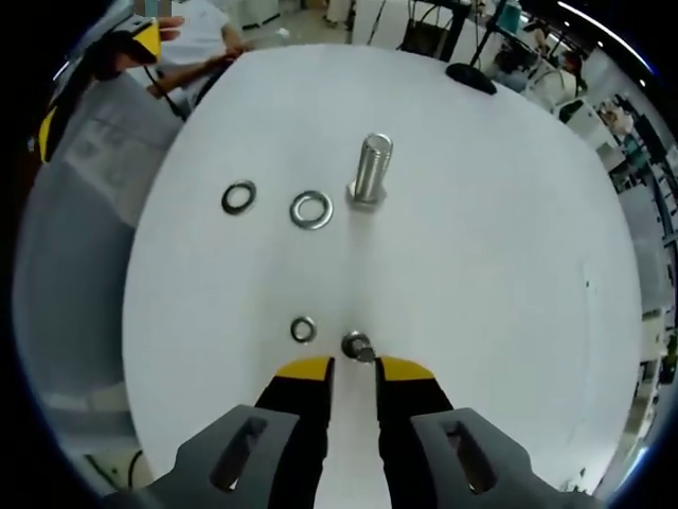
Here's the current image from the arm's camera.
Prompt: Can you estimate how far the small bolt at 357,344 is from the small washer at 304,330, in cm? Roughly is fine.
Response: About 4 centimeters

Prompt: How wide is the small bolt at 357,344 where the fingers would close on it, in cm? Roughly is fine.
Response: About 2 centimeters

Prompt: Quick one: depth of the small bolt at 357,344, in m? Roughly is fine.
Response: About 0.15 meters

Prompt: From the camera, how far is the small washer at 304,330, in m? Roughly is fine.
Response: About 0.15 meters

